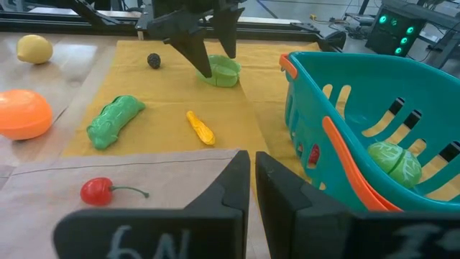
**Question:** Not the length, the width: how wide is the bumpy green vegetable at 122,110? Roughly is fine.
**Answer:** 0.03 m

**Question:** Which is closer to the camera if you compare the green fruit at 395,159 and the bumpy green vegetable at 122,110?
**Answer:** The green fruit

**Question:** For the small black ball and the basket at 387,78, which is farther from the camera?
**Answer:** The small black ball

